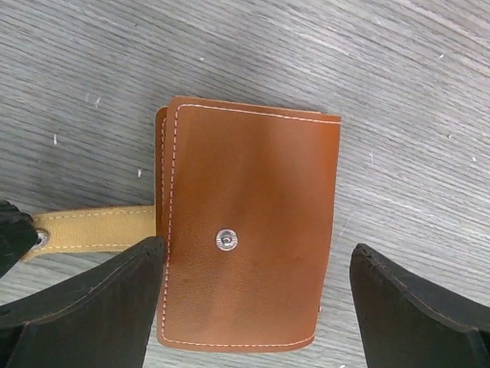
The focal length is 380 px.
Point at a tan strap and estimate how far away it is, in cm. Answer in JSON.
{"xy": [99, 229], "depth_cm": 15.5}
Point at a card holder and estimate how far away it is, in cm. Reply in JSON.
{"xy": [240, 213], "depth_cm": 14.7}
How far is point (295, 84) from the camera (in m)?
0.16
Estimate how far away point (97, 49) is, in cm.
14.4
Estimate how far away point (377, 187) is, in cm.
18.0
